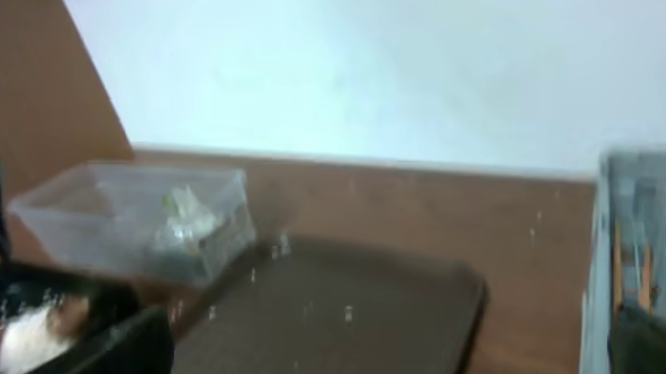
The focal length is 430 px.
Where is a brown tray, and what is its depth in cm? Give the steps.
Position in the image: (329, 343)
Opposite edges: (191, 330), (473, 330)
Size in pixels = 473 - 191 = 282 px
Actual size: about 29.4 cm
Depth = focal length * actual size / size in pixels = 430 * 29.4 / 282 = 44.8 cm
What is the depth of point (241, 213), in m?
0.549
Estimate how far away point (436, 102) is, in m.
0.646
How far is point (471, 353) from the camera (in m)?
0.381
